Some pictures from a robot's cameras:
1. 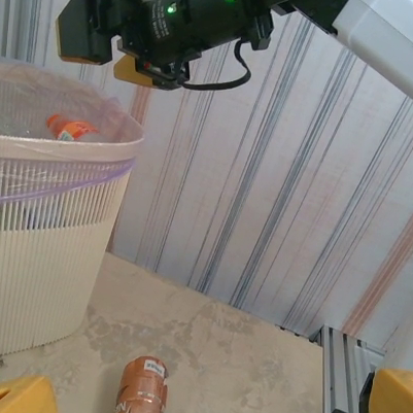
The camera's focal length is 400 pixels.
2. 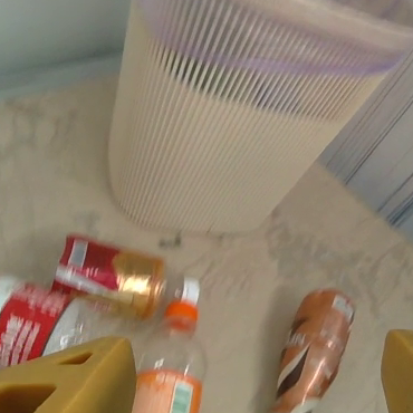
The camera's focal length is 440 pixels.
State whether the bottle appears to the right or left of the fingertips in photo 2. right
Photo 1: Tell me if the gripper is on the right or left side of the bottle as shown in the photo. right
